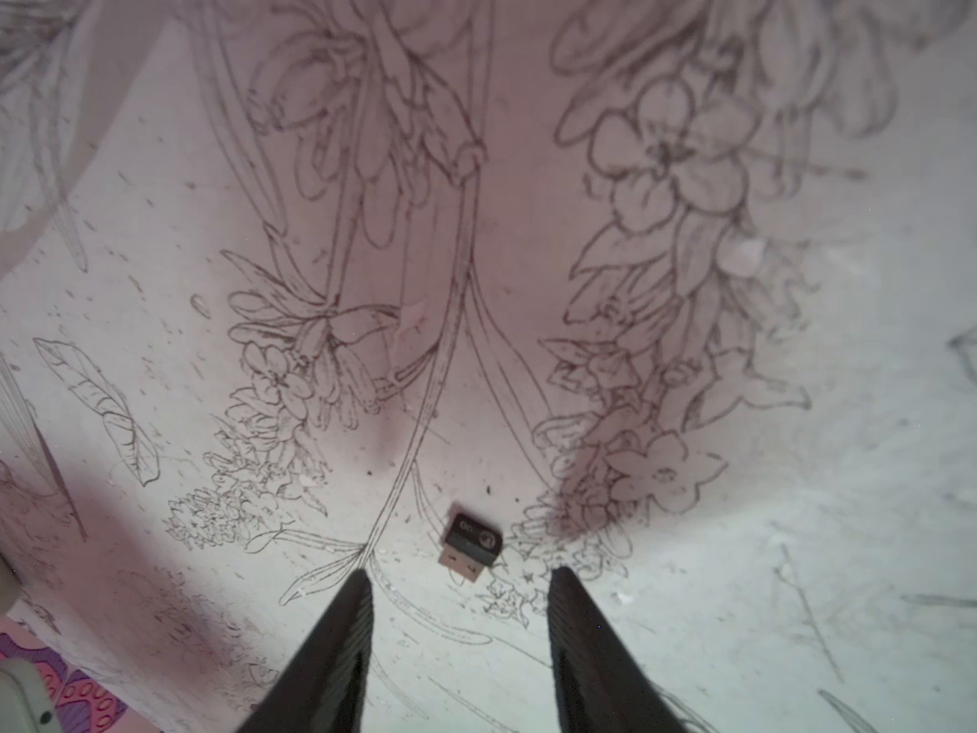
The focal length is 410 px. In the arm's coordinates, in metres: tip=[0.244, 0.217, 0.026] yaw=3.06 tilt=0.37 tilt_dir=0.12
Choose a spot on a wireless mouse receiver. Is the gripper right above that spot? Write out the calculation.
Wireless mouse receiver: pixel (470, 548)
Going straight down, the gripper lands at: (490, 519)
Gap right in the image: about -0.004 m
Gap up in the image: about -0.009 m
Image right, in the arm's axes = (cos(yaw), sin(yaw)) = (cos(3.06), sin(3.06)) = (-0.997, 0.082)
Image up, in the arm's axes = (-sin(yaw), cos(yaw)) = (-0.082, -0.997)
Move = gap right * image right + gap up * image up = -0.004 * (-0.997, 0.082) + (-0.009) * (-0.082, -0.997) = (0.005, 0.009) m
Target = tip + move = (0.244, 0.217) + (0.005, 0.009) = (0.249, 0.226) m
Distance to move = sqrt(0.005^2 + 0.009^2) = 0.010 m
Lined up (within 0.02 m)? 0.010 < 0.02, so yes
